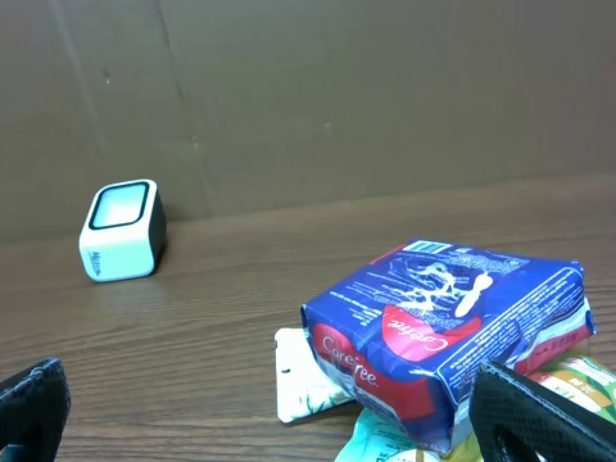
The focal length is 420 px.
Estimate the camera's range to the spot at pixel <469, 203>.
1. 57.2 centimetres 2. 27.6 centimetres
1
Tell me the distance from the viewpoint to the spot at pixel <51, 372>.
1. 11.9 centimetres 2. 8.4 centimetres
2
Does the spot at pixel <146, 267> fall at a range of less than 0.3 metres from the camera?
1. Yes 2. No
2
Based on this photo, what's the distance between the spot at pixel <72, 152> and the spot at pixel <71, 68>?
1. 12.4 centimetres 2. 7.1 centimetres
1
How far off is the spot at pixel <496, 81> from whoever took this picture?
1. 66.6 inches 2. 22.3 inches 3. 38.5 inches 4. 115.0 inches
2
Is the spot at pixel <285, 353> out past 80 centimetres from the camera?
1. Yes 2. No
2
